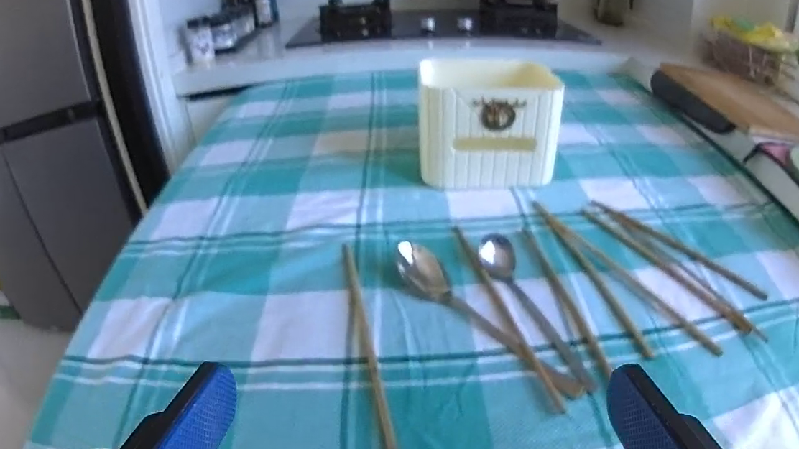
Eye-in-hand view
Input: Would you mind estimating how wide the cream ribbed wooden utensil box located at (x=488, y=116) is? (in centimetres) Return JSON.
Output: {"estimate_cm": 15.8}
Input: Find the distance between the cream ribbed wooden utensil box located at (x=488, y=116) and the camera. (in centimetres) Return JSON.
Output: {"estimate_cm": 46.3}
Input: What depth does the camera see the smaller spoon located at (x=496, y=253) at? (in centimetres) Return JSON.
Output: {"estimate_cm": 40.1}
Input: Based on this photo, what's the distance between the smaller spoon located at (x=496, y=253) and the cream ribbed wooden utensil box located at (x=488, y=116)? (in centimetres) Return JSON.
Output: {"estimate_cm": 15.8}
